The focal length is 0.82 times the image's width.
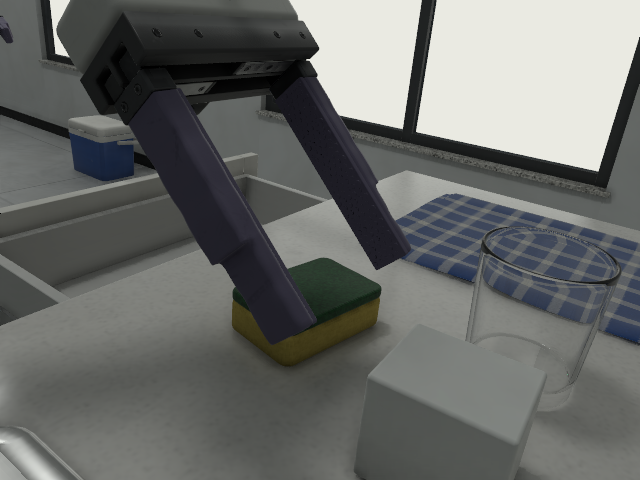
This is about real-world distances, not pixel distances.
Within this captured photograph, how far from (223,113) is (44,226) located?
8.580 ft

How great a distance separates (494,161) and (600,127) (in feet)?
1.40

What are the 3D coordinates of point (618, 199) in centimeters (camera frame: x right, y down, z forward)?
(115.2, -15.6, 204.5)

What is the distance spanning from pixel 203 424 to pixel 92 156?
11.212 feet

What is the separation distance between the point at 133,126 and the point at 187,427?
0.16 meters

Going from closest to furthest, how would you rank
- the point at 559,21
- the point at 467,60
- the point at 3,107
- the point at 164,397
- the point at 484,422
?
the point at 484,422 → the point at 164,397 → the point at 559,21 → the point at 467,60 → the point at 3,107

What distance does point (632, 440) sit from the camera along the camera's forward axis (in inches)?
12.20

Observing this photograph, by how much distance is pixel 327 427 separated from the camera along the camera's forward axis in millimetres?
298

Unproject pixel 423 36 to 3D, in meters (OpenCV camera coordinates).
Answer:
(0.461, -0.906, 2.359)

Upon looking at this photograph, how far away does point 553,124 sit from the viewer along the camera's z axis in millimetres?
2191

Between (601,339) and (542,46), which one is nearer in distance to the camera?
(601,339)

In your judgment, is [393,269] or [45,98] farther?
[45,98]

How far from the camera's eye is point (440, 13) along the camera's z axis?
2.34 metres

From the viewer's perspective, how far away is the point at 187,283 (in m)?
0.43

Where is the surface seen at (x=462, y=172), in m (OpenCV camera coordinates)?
(0.642, -0.304, 2.386)

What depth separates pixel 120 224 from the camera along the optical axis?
2.438 ft

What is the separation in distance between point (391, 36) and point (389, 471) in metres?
2.51

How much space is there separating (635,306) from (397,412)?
0.32m

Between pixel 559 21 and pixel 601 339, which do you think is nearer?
pixel 601 339

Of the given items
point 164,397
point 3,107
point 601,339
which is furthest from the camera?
point 3,107

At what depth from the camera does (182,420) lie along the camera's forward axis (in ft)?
0.96

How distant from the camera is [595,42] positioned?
2.02 m

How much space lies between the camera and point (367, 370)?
13.75 inches
